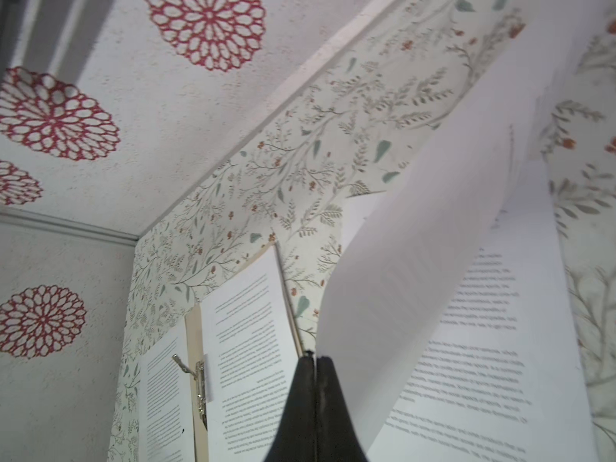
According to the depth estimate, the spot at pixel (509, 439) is 20.2 cm from the camera.
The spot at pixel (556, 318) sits 19.8 cm from the camera.
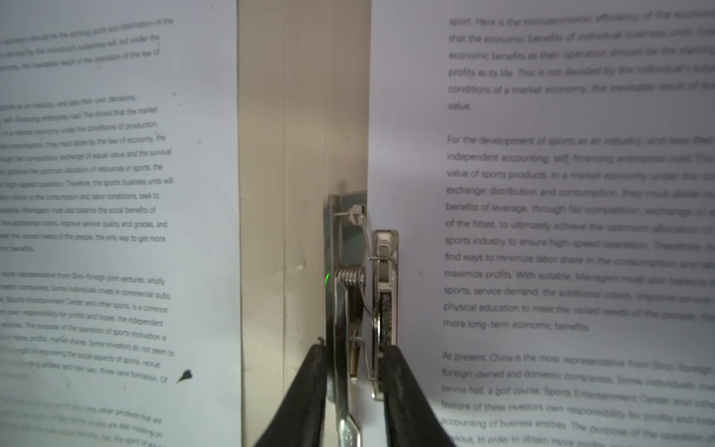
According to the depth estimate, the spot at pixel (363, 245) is 10.6 cm from the camera.
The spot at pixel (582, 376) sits 10.2 cm from the camera.
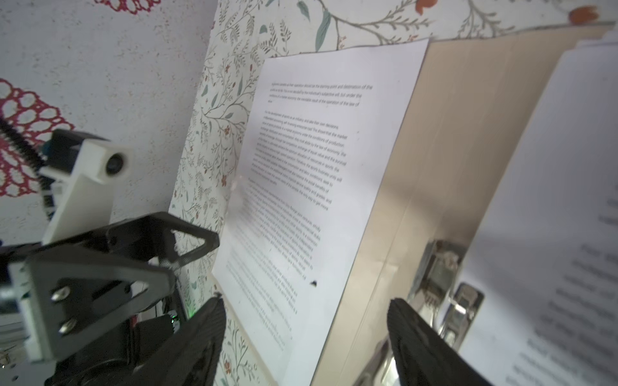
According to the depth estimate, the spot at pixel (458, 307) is 11.7 cm from the camera.
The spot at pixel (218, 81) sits 39.0 cm from the camera.
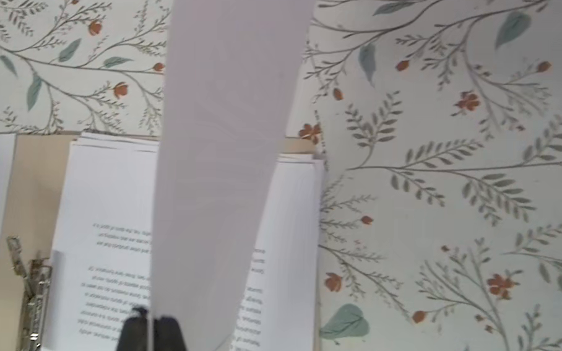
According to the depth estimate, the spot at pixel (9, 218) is 34.2 cm from the camera.
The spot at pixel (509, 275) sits 32.7 cm from the camera.
